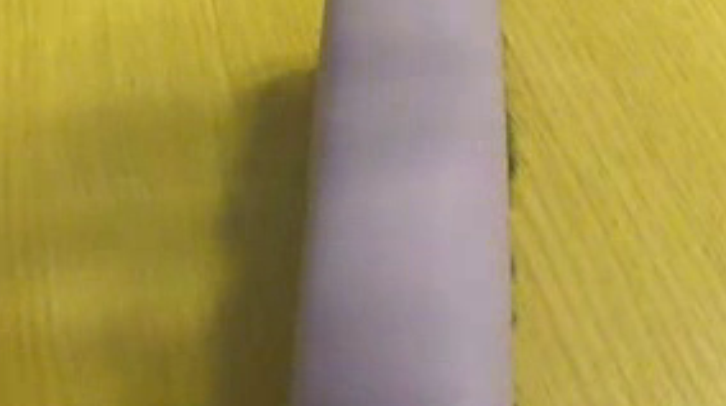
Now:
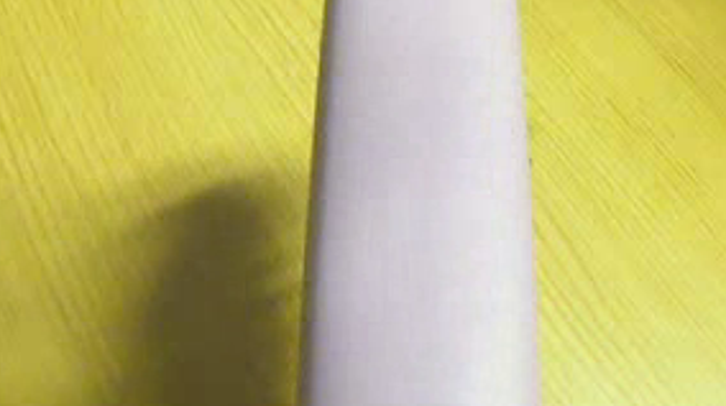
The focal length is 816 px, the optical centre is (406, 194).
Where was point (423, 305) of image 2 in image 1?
moved
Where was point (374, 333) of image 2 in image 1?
moved
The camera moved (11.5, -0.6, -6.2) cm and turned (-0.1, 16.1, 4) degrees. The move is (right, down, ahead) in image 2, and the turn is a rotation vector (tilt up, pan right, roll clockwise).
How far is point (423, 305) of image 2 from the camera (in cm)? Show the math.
Match in image 1: it moved, so can't triangulate
Depth ≈ 12.0 cm
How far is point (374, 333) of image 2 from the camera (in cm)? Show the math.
Match in image 1: it moved, so can't triangulate
Depth ≈ 11.9 cm
